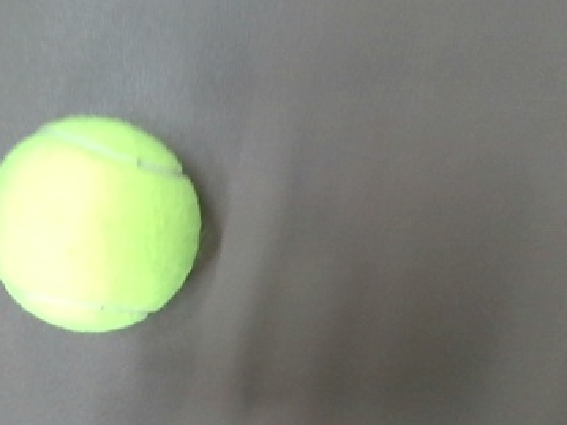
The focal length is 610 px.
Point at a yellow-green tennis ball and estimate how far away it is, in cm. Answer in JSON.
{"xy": [90, 207], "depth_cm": 17.9}
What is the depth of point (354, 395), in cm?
23.6
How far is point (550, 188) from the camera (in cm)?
22.8
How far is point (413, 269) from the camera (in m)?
0.231
